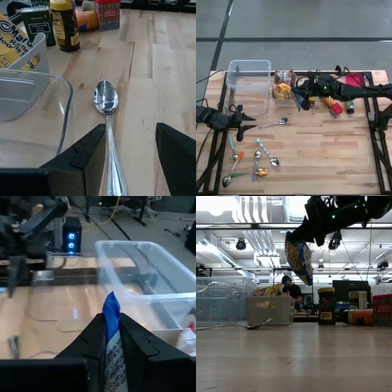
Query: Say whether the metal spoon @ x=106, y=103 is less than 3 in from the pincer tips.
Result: no
